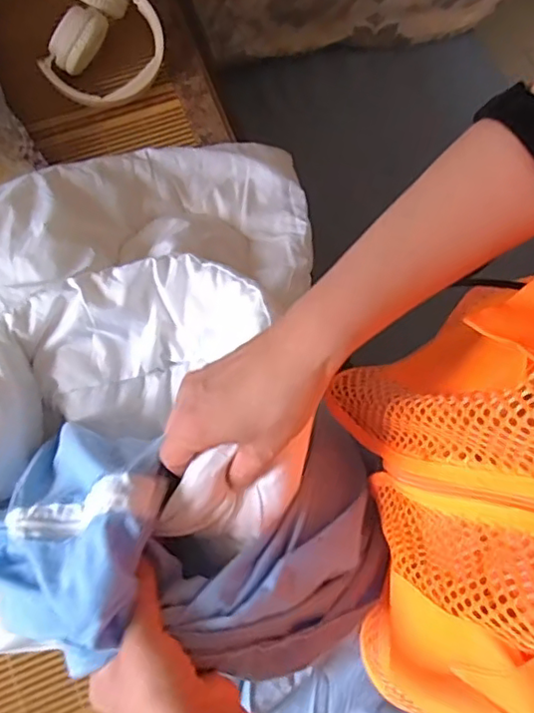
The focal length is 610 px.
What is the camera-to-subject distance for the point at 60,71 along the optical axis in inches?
30.71

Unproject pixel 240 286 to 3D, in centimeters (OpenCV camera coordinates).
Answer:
(-2.0, -5.4, 45.7)

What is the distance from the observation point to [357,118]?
1293mm

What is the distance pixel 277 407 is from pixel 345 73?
1.132 metres

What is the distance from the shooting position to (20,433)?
1.680 ft

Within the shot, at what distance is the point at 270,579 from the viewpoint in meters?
0.393

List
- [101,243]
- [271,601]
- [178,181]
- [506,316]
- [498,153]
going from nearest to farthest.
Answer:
[498,153]
[506,316]
[271,601]
[101,243]
[178,181]

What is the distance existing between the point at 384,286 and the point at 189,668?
24.3 cm

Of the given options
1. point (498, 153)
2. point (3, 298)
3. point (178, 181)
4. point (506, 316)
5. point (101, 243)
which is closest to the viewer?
point (498, 153)

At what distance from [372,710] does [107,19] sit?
0.848 m

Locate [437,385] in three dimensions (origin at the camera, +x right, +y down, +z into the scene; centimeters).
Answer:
(11.0, 1.7, 40.0)

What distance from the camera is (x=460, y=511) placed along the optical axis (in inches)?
14.09

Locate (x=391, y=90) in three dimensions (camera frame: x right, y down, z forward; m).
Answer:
(0.268, -0.580, 1.291)

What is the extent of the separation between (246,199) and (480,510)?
524 millimetres

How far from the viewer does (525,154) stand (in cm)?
29.9

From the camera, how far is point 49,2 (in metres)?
0.860

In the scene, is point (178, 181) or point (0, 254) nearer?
point (0, 254)

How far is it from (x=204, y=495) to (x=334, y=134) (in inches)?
43.01

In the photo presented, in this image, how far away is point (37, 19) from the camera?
2.832ft

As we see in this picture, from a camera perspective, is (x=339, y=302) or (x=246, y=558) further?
(x=246, y=558)

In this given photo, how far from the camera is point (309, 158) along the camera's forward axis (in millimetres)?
1295

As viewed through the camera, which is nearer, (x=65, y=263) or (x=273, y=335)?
(x=273, y=335)

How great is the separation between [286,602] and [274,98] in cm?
109.9
